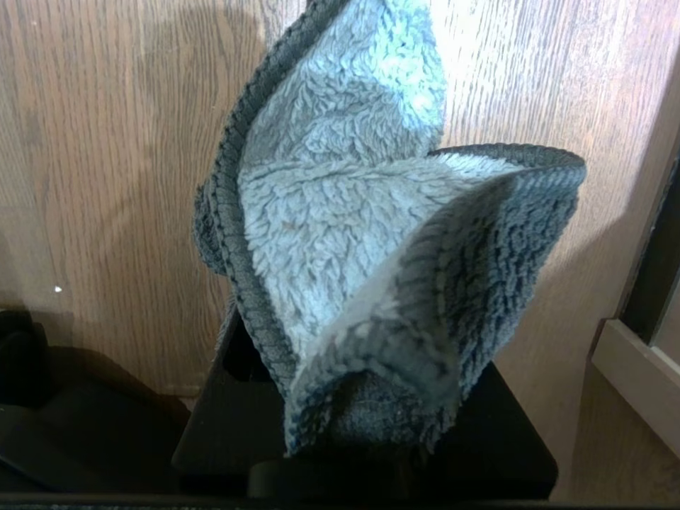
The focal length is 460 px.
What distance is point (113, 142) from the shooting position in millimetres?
420

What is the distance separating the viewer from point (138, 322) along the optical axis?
497 millimetres

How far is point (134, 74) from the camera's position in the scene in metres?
0.398

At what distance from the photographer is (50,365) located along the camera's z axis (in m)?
0.502

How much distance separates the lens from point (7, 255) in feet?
1.498

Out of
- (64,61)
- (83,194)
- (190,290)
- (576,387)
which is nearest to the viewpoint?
(64,61)

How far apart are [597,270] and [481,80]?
23.9cm

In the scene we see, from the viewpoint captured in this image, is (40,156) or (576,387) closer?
(40,156)

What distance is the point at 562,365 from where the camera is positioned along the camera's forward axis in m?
0.550

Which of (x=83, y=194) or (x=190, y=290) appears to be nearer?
(x=83, y=194)

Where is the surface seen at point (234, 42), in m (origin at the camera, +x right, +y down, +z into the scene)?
(-0.093, -0.187, 0.394)

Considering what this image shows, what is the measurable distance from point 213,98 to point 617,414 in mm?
587

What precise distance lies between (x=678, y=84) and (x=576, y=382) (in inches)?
12.94

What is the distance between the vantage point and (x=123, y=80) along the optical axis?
39.9 centimetres

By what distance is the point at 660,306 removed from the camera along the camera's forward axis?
1.523ft

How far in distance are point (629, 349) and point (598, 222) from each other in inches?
5.24

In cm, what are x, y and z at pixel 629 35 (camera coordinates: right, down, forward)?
(24.8, -18.9, 41.3)

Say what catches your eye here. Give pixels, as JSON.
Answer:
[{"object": "cloth", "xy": [357, 240]}]
